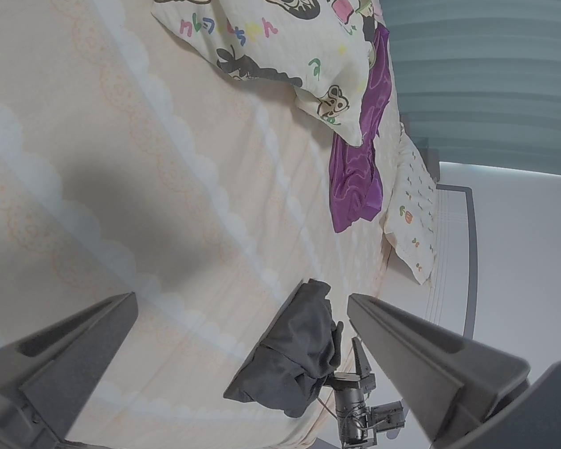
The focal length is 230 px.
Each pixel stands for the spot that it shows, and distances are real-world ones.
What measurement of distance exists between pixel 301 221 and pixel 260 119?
0.445 feet

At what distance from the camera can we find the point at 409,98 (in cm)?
130.4

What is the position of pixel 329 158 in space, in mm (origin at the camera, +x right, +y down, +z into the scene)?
(72, -93, 322)

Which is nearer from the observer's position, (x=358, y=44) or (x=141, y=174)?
(x=141, y=174)

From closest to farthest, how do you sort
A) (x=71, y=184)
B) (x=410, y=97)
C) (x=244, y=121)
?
(x=71, y=184), (x=244, y=121), (x=410, y=97)

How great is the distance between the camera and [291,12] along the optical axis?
10.4 cm

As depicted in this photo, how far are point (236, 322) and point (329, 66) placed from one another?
23.0 centimetres

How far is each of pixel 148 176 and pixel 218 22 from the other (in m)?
0.10

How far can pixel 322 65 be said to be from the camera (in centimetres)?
13.9

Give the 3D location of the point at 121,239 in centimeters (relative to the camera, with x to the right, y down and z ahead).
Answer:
(-8.5, 1.1, 10.7)

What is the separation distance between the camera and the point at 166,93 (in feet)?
0.36

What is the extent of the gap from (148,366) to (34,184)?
0.14 m

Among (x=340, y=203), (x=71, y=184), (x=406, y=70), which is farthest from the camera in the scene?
(x=406, y=70)

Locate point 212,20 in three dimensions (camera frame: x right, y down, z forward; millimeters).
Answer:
(-36, -118, 98)

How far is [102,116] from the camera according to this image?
83 mm

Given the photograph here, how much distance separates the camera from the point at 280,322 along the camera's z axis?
0.881 feet

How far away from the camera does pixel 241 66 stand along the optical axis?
0.413 feet

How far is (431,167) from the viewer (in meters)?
1.36

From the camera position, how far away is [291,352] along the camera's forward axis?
0.26 m

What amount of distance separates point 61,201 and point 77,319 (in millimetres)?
57

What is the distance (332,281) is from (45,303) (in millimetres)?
427

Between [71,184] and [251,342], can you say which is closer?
[71,184]

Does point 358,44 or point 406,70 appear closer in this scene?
point 358,44
